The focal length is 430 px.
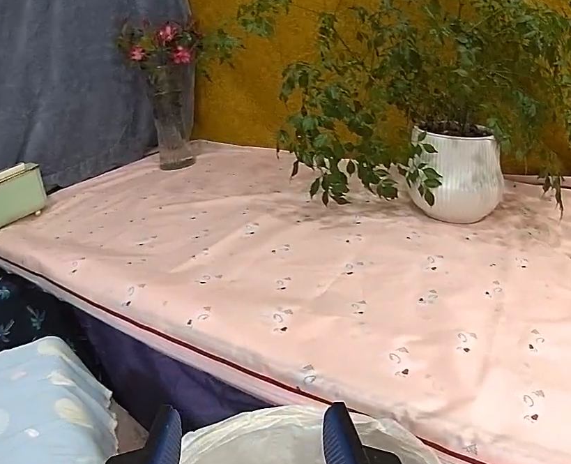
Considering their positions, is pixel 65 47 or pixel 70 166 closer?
pixel 65 47

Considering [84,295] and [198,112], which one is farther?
[198,112]

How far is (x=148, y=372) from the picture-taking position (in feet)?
2.58

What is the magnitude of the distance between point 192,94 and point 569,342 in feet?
3.56

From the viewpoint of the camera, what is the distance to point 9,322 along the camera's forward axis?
717mm

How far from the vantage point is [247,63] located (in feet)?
3.46

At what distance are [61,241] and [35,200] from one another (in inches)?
10.91

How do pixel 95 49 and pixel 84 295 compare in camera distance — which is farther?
pixel 95 49

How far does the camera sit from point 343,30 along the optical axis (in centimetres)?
76.4

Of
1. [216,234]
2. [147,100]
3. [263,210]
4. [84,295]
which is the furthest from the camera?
[147,100]

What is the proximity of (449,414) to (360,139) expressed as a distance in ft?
1.43

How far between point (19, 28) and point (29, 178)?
0.43 metres

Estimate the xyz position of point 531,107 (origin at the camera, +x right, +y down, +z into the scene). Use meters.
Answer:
(0.305, -0.167, 0.462)

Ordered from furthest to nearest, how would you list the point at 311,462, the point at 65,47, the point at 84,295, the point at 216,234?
the point at 65,47, the point at 216,234, the point at 84,295, the point at 311,462

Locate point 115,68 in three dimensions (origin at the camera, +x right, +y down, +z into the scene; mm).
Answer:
(-468, -486, 1112)

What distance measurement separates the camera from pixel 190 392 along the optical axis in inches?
29.30

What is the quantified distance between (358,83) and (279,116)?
1.575 feet

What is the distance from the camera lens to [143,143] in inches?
50.27

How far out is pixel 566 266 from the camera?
49.3 centimetres

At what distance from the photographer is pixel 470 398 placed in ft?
1.00

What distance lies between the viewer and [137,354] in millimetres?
786

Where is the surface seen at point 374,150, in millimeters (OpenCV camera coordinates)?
(133, -125, 632)

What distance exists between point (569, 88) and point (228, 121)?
93.6cm
